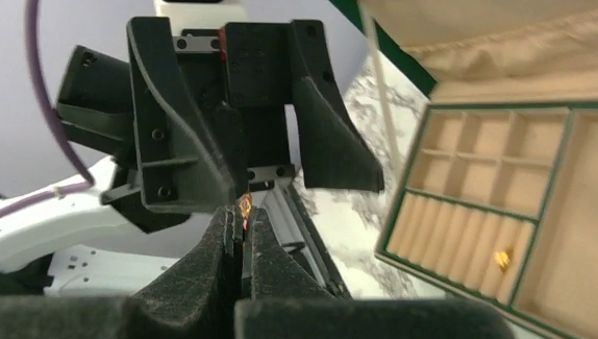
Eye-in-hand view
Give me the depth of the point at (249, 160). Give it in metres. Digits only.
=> 0.270
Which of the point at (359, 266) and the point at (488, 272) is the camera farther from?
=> point at (359, 266)
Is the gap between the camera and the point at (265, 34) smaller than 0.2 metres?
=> no
